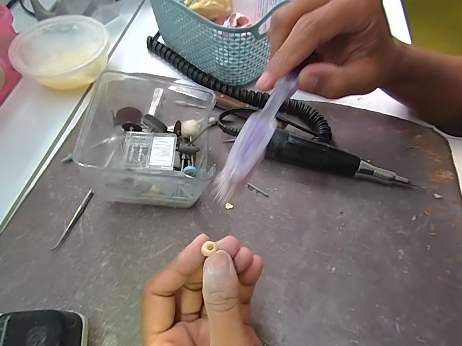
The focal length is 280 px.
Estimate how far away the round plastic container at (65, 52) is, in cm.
33.2
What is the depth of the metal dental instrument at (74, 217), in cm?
24.5
